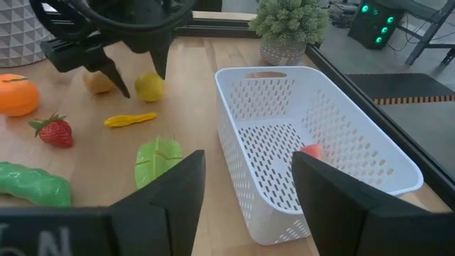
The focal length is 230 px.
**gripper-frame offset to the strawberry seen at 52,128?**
Left 21.1 cm, down 3.9 cm, forward 15.2 cm.

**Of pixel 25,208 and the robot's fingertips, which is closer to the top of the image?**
The robot's fingertips.

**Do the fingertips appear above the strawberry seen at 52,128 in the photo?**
No.

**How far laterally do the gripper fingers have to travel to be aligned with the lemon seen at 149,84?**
Left 12.5 cm.

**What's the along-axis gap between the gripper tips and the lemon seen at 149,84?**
24.6 cm.

